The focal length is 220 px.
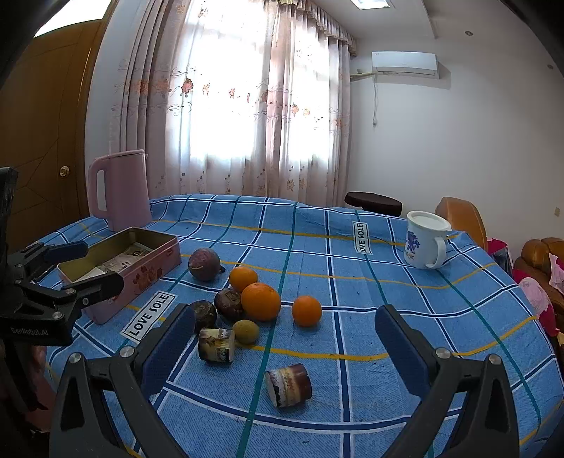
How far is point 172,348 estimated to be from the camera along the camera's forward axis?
7.5cm

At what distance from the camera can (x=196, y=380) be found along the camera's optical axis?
0.148 metres

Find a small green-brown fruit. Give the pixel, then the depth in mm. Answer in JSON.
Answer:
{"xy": [246, 332], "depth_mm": 196}

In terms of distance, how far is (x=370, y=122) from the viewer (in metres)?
2.245

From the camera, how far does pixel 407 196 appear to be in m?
2.173

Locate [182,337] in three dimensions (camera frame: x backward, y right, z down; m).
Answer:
(-0.087, -0.048, 0.051)

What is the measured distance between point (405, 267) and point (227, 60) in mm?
1544

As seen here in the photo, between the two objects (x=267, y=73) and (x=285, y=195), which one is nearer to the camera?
(x=267, y=73)

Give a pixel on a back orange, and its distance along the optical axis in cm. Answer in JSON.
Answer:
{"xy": [243, 279], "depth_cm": 28.0}

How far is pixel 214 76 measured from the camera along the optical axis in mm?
1087

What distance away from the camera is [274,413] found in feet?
0.416

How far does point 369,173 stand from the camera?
2421mm

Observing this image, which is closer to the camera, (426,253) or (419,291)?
(419,291)

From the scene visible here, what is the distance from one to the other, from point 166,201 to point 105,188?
20.5 cm

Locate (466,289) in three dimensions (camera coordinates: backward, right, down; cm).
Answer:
(-25.9, 31.5, 9.7)

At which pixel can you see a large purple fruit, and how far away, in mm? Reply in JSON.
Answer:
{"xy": [204, 265], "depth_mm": 287}

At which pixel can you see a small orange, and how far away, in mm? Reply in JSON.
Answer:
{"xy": [307, 310], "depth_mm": 224}

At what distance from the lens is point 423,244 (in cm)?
35.0

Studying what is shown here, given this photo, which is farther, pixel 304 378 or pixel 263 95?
pixel 263 95

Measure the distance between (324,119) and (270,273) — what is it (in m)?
2.142

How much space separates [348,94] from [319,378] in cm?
271.7
